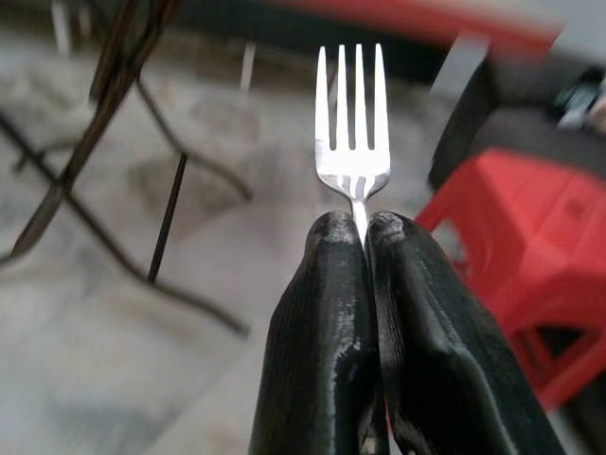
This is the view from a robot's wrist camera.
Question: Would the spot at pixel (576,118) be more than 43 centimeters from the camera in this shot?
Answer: yes

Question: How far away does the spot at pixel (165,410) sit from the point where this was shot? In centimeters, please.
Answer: 71.2 centimeters

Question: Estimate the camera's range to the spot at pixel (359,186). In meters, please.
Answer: 0.113 meters

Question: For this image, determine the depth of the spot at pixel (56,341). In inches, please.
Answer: 29.8 inches

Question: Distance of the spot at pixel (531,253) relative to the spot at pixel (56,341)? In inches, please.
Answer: 33.8 inches

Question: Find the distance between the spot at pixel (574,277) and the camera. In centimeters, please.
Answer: 50.0 centimeters

